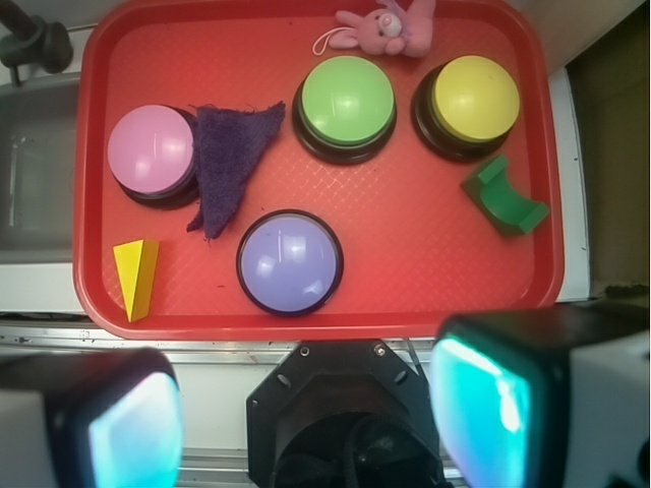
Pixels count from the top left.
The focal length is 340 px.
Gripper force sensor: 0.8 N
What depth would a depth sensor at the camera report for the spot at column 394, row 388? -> 26.2 cm
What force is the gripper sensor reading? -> The gripper force sensor reads 0.8 N.
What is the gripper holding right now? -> Nothing, it is empty.
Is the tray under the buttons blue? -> No, the tray is red.
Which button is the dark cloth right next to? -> The pink button.
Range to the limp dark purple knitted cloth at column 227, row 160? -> 25.4 cm
